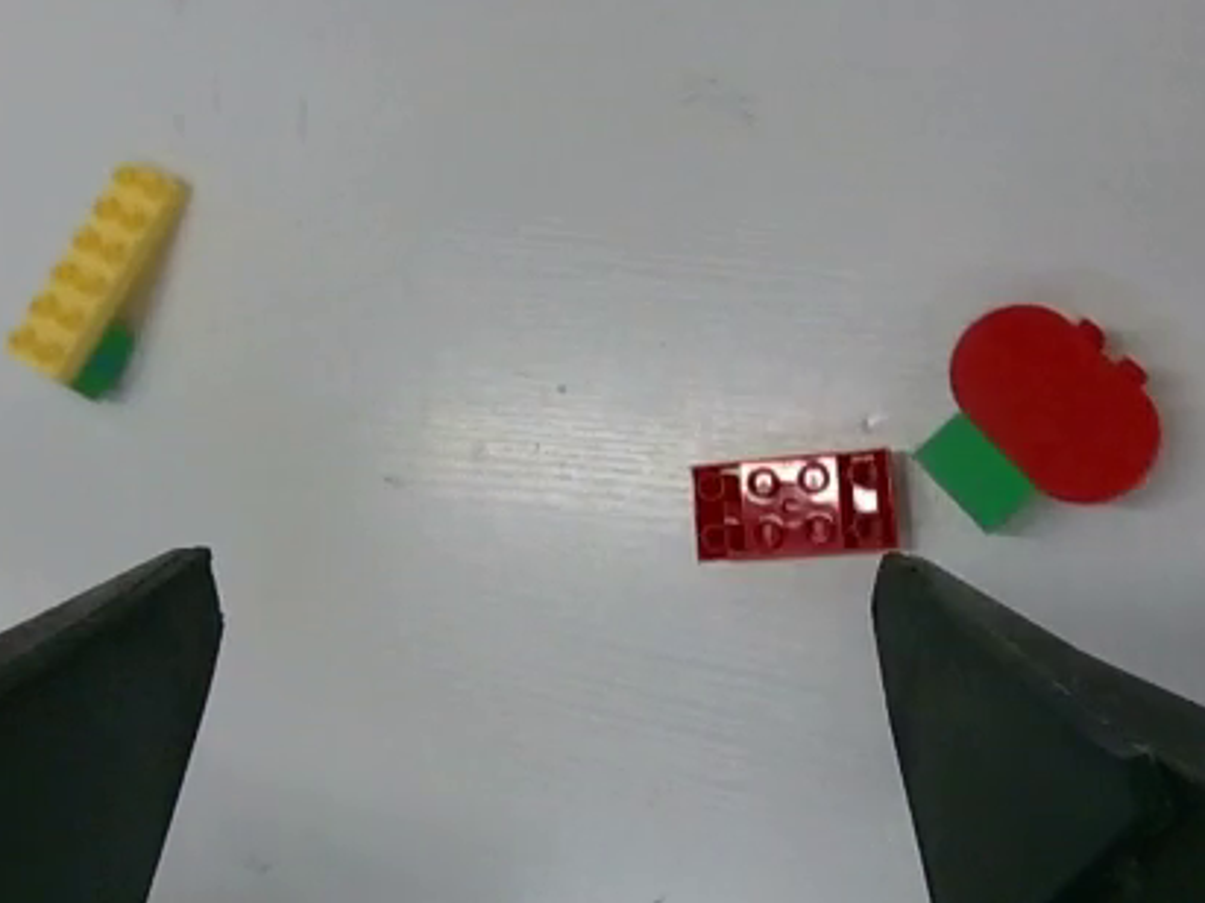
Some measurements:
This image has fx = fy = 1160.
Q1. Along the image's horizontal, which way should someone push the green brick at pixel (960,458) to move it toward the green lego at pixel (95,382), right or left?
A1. Left

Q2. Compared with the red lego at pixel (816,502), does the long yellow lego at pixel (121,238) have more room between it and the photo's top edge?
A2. No

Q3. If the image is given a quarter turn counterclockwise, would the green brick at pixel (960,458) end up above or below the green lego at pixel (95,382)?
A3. Above

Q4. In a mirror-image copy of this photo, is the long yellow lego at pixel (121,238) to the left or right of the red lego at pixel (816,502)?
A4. Right

